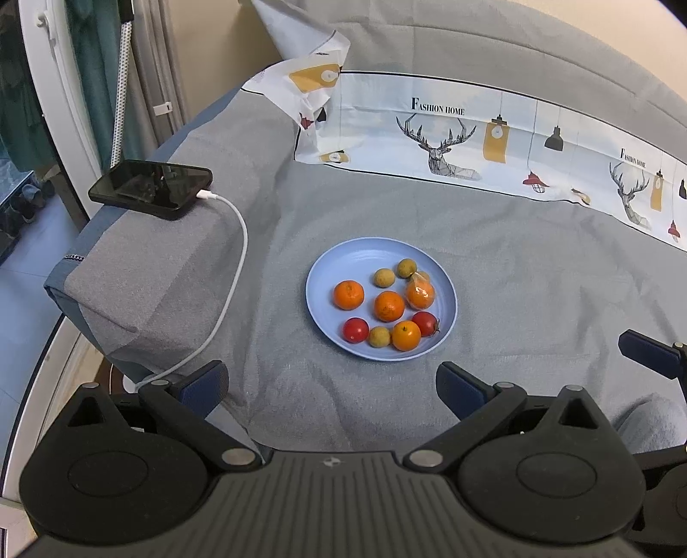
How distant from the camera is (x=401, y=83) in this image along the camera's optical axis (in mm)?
581

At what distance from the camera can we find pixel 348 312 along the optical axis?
0.393m

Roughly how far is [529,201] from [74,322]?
774mm

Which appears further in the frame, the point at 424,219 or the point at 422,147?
the point at 422,147

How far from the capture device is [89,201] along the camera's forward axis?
78.2 centimetres

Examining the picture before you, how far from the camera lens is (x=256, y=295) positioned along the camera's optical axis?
40.0 centimetres

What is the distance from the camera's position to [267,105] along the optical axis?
1.537 ft

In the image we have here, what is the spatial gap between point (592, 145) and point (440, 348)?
699 millimetres

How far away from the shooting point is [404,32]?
50.4 centimetres

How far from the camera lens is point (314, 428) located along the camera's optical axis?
0.312 metres

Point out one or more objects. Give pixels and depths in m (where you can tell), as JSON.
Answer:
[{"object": "printed pillowcase", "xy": [472, 137], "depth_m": 0.632}, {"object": "folded grey quilt", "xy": [142, 278], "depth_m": 0.239}, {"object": "light blue plate", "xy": [326, 265], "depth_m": 0.426}, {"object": "black phone", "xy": [153, 188], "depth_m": 0.287}, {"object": "white cable", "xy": [236, 274]}]

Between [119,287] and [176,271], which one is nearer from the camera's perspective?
[119,287]

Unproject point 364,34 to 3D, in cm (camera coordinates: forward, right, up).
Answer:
(51.7, 6.2, 53.3)

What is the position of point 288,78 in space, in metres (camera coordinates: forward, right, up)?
(0.531, -0.092, 0.413)

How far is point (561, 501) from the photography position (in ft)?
0.126

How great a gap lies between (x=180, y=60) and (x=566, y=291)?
1.158 meters

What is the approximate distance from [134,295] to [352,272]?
279 mm
